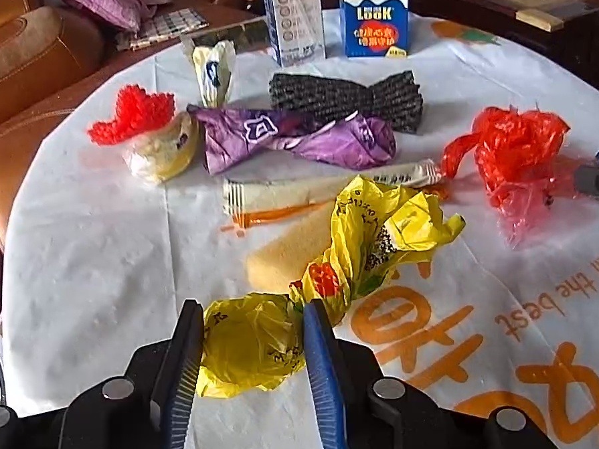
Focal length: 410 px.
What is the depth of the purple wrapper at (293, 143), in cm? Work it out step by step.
Physical span ~ 13.3 cm
Edges: (205, 140), (394, 148)
Span in pixels = sqrt((394 - 205)**2 + (148 - 140)**2) = 189 px
Distance = focal length * physical span / span in pixels = 410 * 13.3 / 189 = 28.9 cm
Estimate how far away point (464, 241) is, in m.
0.222
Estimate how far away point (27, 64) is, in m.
1.009
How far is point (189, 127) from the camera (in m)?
0.299
